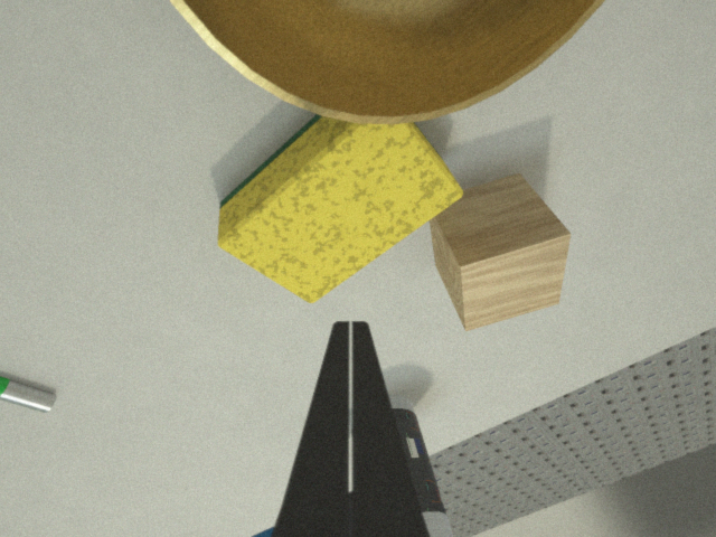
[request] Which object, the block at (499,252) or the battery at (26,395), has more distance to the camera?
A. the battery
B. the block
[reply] A.
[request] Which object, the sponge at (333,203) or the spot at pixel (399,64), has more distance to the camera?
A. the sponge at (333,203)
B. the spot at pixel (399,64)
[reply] A.
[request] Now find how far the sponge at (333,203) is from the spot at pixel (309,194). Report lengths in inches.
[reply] 0.5 inches
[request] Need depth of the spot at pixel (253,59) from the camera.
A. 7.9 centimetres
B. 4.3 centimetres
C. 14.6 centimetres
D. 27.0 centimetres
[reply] C.
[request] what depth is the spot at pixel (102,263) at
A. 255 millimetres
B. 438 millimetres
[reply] A.
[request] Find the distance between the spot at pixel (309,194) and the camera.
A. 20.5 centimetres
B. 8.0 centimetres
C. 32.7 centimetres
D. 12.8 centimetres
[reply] A.
